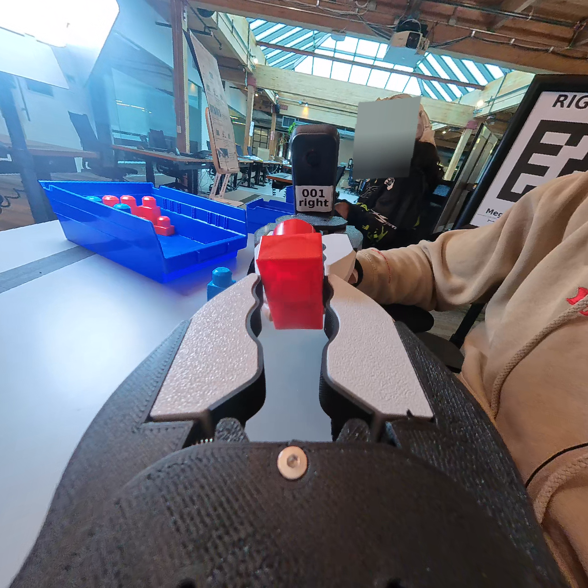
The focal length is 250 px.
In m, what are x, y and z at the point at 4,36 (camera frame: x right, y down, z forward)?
(-0.524, -0.466, 0.447)

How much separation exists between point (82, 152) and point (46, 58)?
163.3 centimetres

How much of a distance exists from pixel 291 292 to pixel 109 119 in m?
6.533

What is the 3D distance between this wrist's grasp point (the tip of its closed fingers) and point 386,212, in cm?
97.5

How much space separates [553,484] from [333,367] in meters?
0.244

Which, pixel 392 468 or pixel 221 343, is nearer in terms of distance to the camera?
pixel 392 468

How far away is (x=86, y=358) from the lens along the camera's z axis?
9.70 inches

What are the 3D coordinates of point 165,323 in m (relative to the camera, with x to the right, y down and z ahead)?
(-0.164, 0.037, 0.314)

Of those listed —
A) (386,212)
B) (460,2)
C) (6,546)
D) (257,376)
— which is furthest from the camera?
(460,2)

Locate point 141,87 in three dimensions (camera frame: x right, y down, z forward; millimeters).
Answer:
(-2863, -3881, 4635)

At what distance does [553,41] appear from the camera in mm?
3628

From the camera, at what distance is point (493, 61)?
12.739 feet

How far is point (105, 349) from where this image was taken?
0.856ft

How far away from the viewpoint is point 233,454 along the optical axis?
2.01 inches

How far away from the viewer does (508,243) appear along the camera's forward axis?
33.8 cm

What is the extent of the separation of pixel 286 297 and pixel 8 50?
75.1 centimetres

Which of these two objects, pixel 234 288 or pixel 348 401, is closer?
pixel 348 401

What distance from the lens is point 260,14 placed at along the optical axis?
391.3 cm

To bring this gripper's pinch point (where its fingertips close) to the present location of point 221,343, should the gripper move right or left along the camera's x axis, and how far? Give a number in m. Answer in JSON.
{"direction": "left", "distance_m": 0.024}

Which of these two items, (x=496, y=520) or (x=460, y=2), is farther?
(x=460, y=2)

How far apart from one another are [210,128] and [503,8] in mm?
5218

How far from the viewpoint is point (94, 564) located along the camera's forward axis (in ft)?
0.124

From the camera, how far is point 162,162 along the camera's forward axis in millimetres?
3205

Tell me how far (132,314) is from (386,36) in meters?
5.619

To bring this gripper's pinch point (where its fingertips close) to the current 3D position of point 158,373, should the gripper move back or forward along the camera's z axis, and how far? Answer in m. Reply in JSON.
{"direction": "back", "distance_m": 0.072}

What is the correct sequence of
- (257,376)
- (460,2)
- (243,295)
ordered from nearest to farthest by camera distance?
(257,376), (243,295), (460,2)

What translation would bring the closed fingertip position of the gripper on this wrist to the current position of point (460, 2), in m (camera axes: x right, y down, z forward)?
(2.268, -3.966, 3.217)
